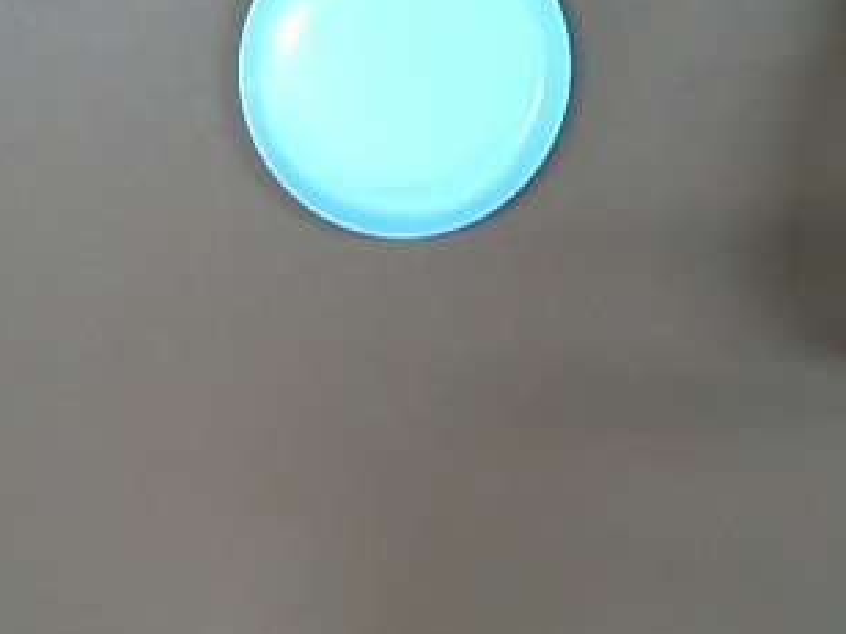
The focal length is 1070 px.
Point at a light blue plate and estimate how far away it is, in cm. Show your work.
Position in the image: (407, 37)
Endpoints: (240, 69), (569, 69)
Size in pixels = 569 - 240 = 329 px
Actual size ~ 18.6 cm
Distance = focal length * actual size / size in pixels = 1070 * 18.6 / 329 = 60.5 cm
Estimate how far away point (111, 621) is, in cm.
69.2
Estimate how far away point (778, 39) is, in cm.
60.4
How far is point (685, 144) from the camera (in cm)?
61.8
